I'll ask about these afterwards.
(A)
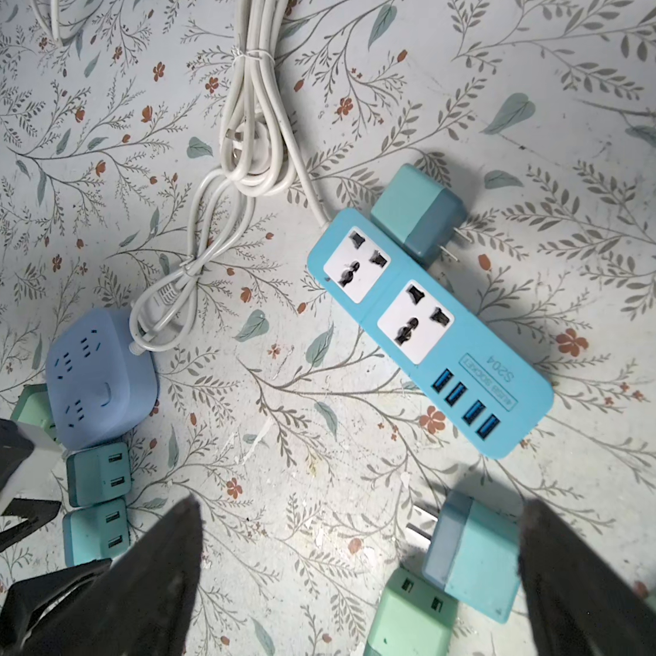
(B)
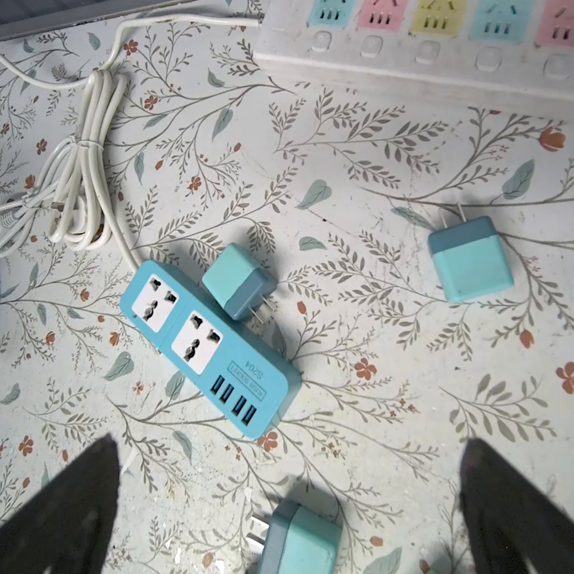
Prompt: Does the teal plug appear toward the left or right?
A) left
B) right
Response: B

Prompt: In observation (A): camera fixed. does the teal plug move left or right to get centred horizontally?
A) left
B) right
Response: B

